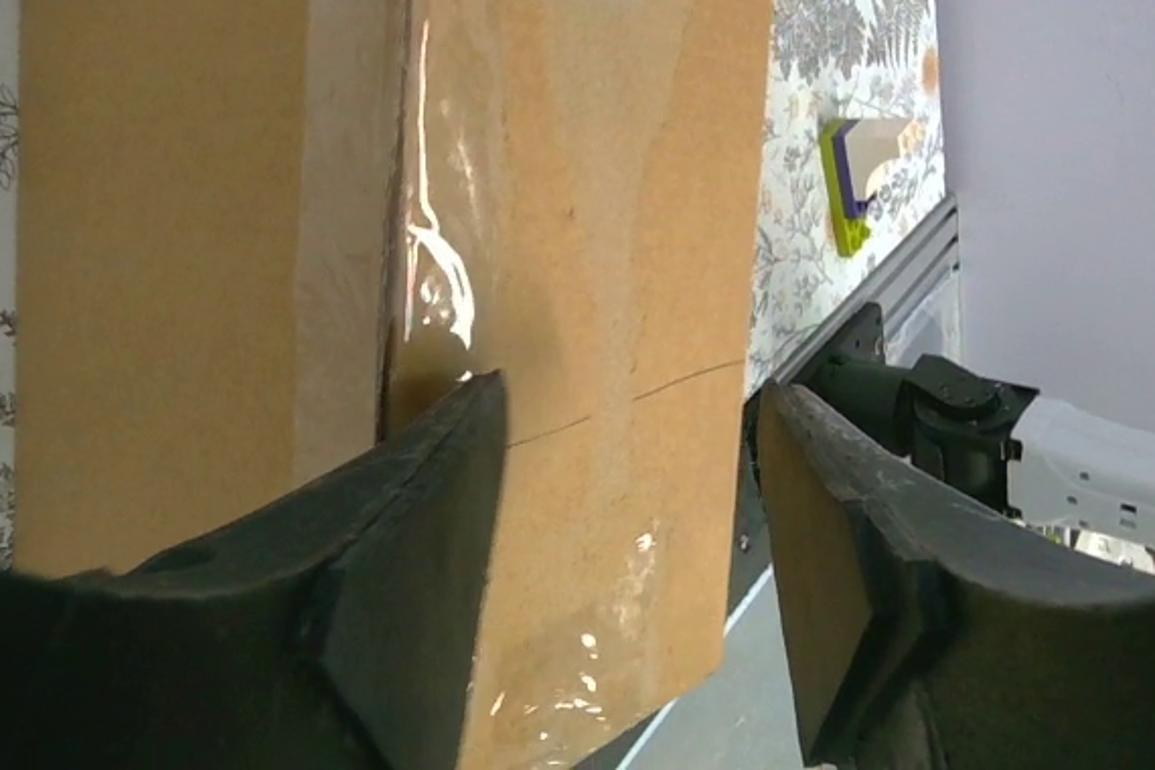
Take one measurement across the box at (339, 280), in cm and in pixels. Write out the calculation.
Real span: about 18.8 cm
Endpoints: (18, 277), (747, 286)
Span in the image = sqrt((747 - 18)^2 + (286 - 277)^2) = 729 px
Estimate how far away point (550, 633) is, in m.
0.172
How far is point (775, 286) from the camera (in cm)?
57.0
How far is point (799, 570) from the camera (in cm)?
11.5
